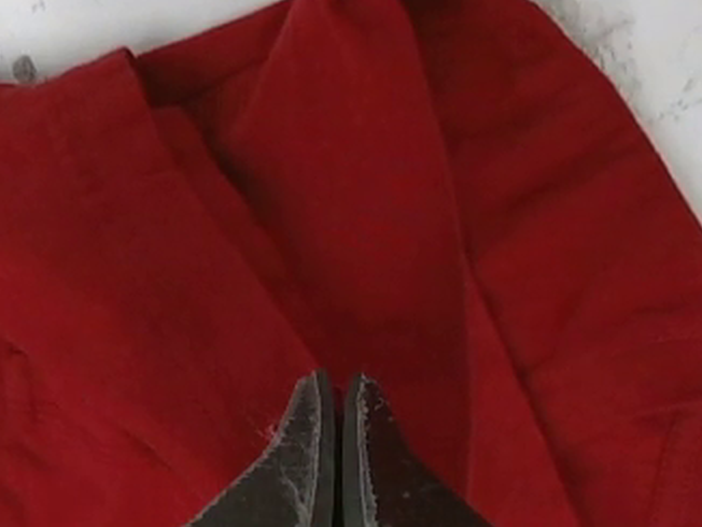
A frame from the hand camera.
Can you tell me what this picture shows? A gripper's dark, pointed jaws reach in over a rumpled piece of red fabric lying on a white surface.
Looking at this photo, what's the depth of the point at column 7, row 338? 9 inches
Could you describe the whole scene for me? Red cloth with several folds and creases fills most of the view. It lies on a white surface with some dark marks, visible along the top and at the upper right. Two dark, worn-looking gripper jaws come in from the bottom edge.
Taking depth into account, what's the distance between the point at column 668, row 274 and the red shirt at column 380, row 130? 4 inches
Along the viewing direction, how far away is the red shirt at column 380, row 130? 9 inches
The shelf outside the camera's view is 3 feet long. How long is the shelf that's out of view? The shelf is 3 feet long.
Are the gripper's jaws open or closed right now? Nearly or fully closed
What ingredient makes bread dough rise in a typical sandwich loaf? Yeast
